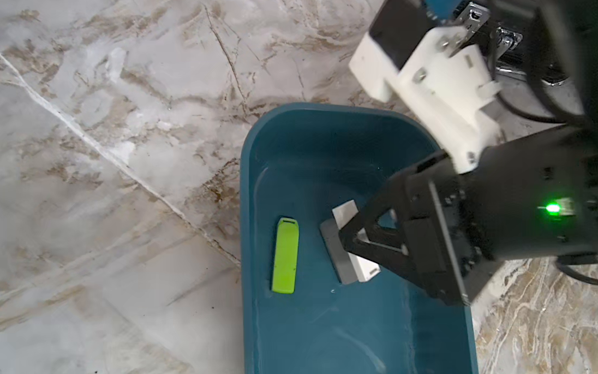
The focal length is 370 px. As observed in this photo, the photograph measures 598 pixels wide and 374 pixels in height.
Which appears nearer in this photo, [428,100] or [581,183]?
[581,183]

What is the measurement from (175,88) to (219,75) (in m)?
0.039

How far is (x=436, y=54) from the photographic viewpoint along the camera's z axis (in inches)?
7.54

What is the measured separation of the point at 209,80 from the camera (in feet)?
1.099

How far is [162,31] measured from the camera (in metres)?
0.339

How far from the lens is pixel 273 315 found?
27.8 centimetres

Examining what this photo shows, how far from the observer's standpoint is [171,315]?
26.5 centimetres

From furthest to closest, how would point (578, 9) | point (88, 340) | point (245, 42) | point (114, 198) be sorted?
point (245, 42), point (114, 198), point (88, 340), point (578, 9)

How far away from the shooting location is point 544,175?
15.3 centimetres

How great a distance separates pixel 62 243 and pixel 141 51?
16.0cm

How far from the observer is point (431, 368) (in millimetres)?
283

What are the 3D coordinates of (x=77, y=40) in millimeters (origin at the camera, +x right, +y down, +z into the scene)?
(-177, -107, 317)

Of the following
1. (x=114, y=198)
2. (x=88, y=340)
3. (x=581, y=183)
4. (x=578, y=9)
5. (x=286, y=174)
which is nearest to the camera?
(x=578, y=9)

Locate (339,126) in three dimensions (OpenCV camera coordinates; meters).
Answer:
(0.032, -0.042, 0.296)

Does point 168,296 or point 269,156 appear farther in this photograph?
point 269,156

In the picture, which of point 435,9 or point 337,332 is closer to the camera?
point 435,9

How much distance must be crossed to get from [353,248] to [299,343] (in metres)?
0.088

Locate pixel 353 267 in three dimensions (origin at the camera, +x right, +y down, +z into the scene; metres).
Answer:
(0.046, 0.065, 0.302)

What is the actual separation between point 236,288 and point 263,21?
0.234m

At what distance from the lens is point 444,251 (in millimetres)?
170

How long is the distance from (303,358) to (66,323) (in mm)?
170

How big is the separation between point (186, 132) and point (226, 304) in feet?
0.446

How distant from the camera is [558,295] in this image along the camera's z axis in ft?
1.165
